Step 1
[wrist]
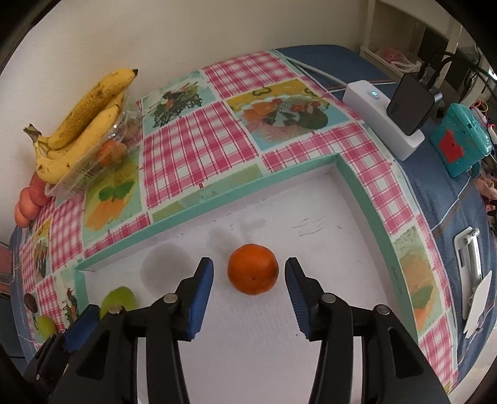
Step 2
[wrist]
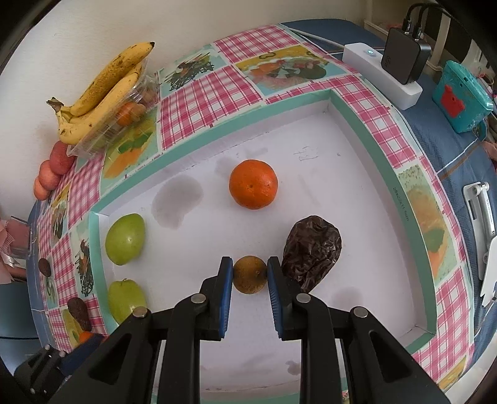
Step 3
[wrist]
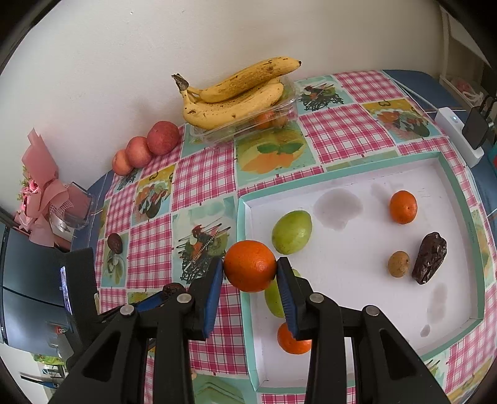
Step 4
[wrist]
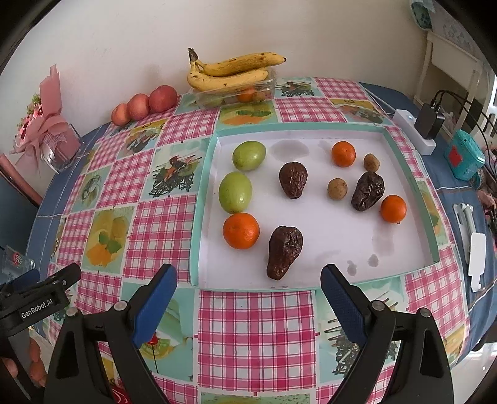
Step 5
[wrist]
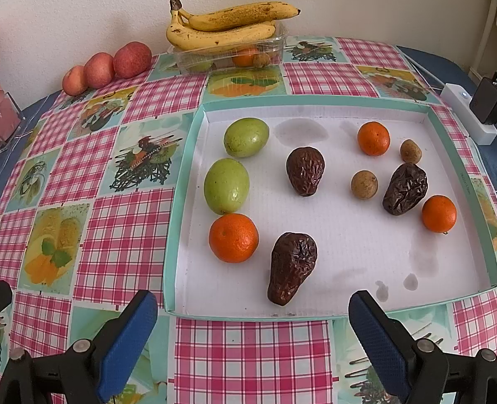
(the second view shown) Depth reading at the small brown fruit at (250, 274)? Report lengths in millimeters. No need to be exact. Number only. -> 117
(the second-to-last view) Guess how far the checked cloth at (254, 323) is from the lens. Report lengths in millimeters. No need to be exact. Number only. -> 168
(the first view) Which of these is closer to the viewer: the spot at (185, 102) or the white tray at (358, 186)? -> white tray at (358, 186)
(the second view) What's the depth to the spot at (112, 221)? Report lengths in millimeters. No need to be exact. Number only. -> 186
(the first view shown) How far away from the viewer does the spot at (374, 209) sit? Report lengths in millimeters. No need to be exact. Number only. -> 116
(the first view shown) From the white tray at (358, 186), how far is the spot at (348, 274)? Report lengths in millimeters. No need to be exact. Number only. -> 68
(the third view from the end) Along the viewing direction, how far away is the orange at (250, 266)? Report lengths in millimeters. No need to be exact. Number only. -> 107
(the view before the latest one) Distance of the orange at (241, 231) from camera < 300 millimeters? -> Yes.
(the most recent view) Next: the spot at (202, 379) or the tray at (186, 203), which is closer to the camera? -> spot at (202, 379)
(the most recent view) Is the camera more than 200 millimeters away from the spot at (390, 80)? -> Yes.
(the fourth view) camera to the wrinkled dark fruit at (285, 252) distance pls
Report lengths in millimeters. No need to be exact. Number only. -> 173
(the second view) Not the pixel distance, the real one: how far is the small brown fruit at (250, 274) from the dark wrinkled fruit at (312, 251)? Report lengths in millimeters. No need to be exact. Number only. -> 42
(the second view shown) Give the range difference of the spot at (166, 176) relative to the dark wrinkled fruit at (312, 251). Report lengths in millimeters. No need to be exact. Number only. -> 70
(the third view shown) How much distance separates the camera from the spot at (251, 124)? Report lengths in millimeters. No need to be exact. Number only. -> 257
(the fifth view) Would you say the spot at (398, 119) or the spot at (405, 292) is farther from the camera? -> spot at (398, 119)
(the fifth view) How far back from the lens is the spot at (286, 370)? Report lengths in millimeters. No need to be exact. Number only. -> 152
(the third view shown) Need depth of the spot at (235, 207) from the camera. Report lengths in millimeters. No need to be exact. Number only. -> 255
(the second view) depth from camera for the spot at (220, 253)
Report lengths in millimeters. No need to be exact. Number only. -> 147
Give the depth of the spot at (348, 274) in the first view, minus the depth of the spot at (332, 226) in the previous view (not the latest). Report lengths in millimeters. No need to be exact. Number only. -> -71
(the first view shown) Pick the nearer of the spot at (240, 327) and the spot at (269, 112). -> spot at (240, 327)
